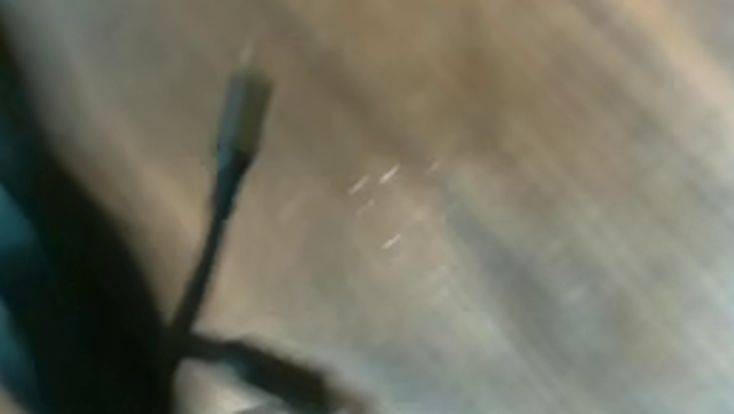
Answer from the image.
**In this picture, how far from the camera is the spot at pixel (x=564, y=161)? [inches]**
Roughly 10 in.

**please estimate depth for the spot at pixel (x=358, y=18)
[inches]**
About 11 in.

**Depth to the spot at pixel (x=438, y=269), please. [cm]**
26 cm or so.

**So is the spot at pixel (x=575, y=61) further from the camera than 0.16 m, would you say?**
yes

